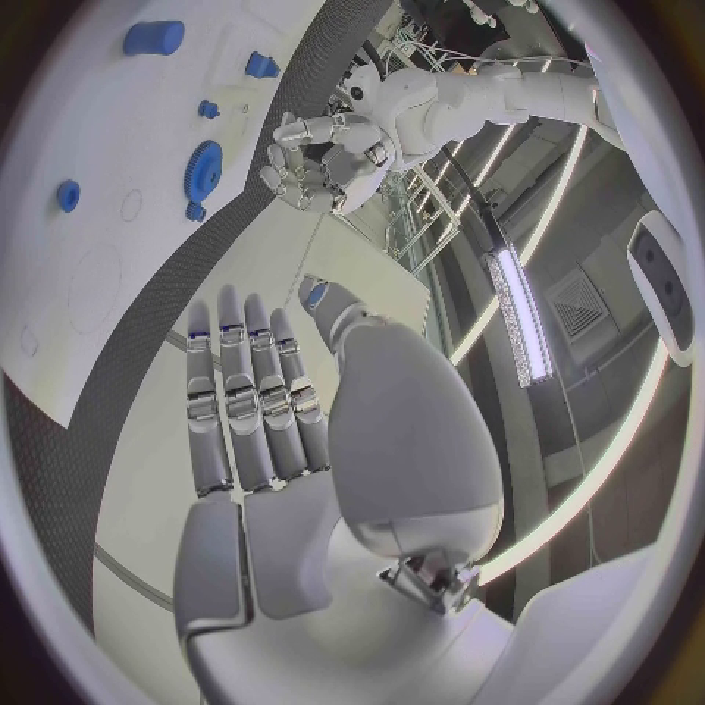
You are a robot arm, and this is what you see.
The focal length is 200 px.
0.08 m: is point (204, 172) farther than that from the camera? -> yes
